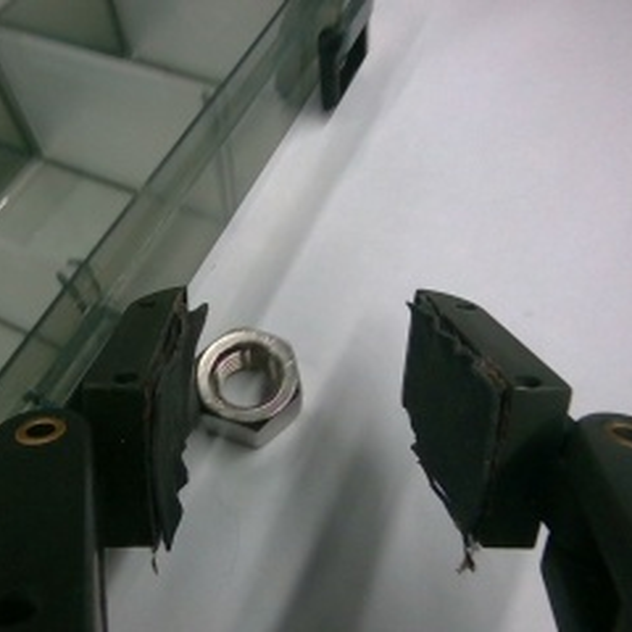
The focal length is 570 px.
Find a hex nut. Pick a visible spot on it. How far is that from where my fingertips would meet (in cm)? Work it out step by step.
Where the fingertips would meet: pixel (296, 354), depth ≈ 11.4 cm
Hex nut: pixel (246, 348), depth ≈ 12.1 cm
Forward = object depth − fingertip depth = 12.1 − 11.4 = 0.7 cm
Right of the fingertips ≈ -1.0 cm
Down from the fingertips ≈ -0.1 cm
Straight-line distance = √(forward² + right² + down²) = √(0.7² + (-1.0)² + (-0.1)²) = 1.2 cm
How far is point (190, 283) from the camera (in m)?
0.142
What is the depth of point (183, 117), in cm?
12.4
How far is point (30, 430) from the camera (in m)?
0.066
